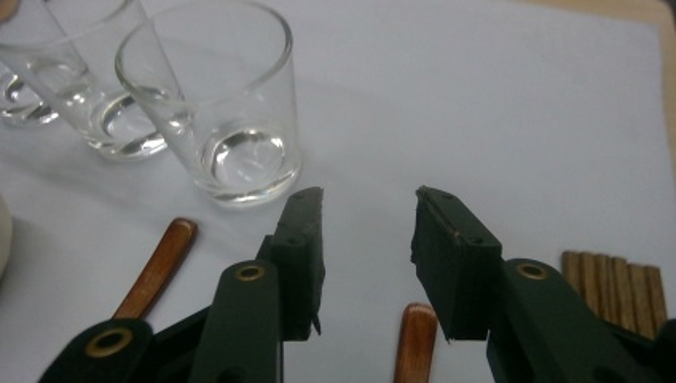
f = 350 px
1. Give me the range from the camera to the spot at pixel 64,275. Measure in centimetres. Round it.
I'd estimate 18 centimetres.
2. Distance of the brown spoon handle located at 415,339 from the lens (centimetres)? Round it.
Roughly 15 centimetres.
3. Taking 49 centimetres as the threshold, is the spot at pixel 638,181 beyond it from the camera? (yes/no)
No.
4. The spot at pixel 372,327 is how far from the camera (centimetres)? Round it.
Estimated at 16 centimetres.
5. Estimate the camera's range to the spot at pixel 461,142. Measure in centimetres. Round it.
Roughly 22 centimetres from the viewpoint.
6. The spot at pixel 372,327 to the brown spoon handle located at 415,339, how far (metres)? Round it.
They're about 0.02 metres apart.
